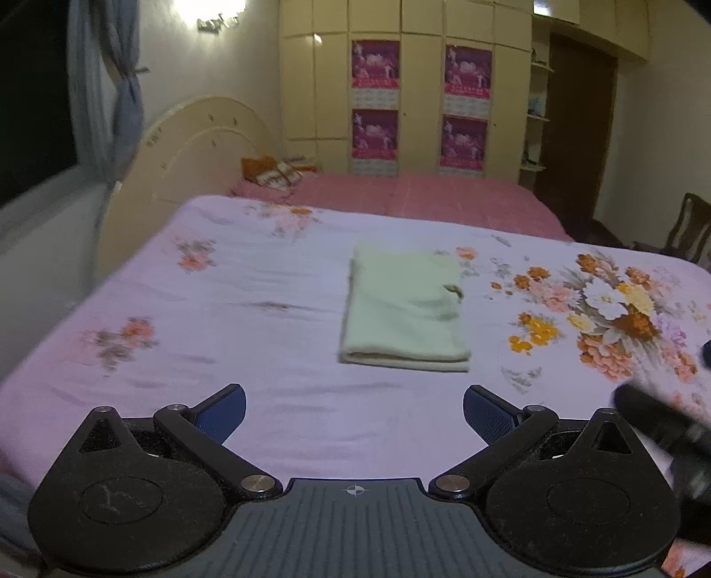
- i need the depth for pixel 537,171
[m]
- Approximately 2.71 m
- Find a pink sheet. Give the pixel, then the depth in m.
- 421,198, 1.76 m
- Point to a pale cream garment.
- 407,308
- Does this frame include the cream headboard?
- Yes
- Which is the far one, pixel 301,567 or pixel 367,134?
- Pixel 367,134
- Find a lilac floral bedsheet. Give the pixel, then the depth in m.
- 249,311, 0.54 m
